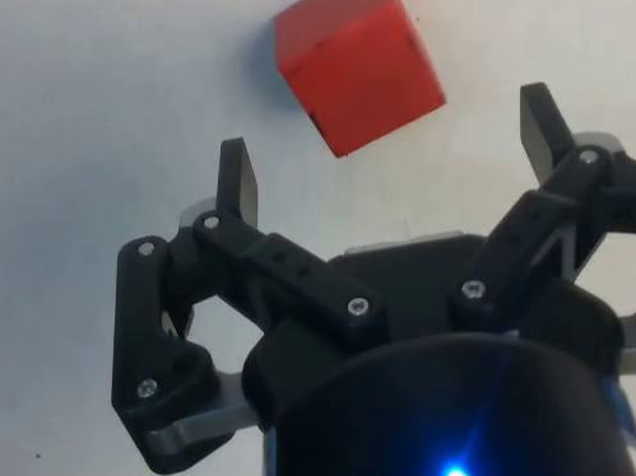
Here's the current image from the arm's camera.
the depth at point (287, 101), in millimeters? 354 millimeters
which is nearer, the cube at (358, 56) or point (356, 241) The cube at (358, 56)
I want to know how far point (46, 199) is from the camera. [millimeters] 379 millimeters
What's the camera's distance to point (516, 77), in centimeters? 35.3 centimeters
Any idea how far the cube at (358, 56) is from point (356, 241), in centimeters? 13.3 centimeters
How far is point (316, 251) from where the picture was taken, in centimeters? 40.6 centimeters
